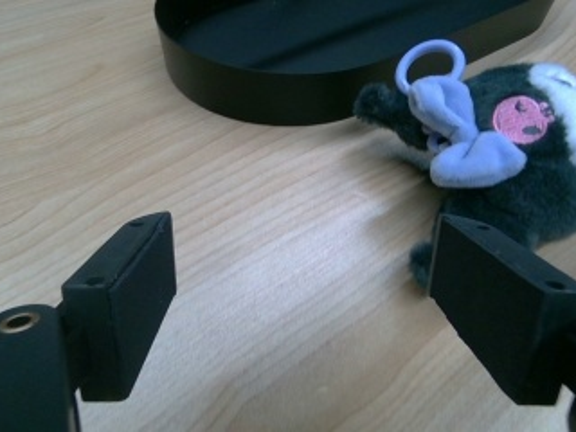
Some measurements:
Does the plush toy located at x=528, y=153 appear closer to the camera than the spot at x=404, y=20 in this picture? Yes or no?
yes
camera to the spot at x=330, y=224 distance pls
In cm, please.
16.6 centimeters
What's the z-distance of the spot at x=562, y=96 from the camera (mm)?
141 millimeters
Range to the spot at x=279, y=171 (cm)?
18.3 centimeters
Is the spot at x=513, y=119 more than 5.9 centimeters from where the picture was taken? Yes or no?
yes
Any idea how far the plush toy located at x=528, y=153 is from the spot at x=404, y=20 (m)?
0.179 meters
